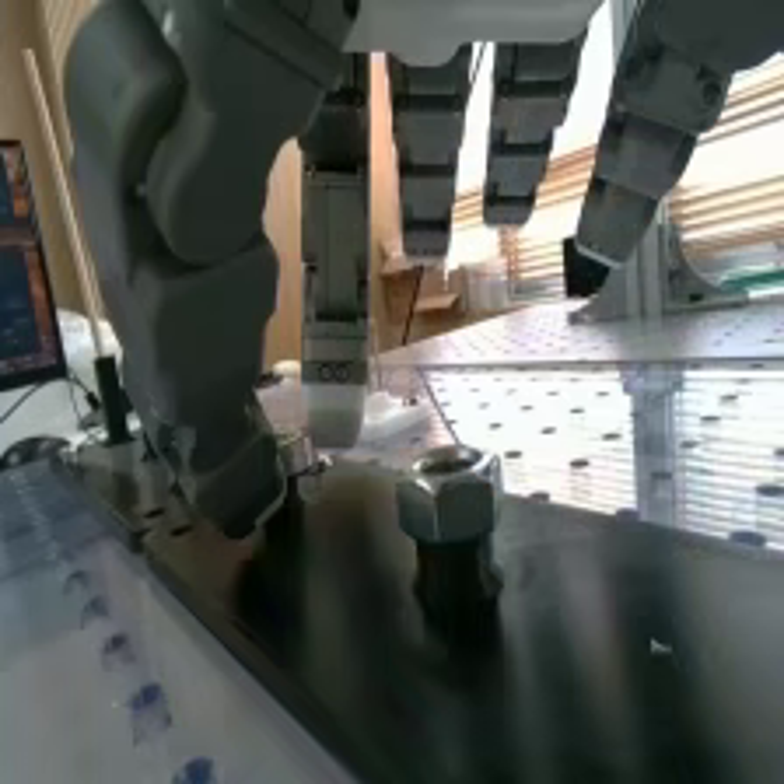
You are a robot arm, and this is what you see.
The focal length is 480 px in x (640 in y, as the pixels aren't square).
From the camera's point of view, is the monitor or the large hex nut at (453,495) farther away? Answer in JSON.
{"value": "monitor"}
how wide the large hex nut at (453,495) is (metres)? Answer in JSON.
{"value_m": 0.019}
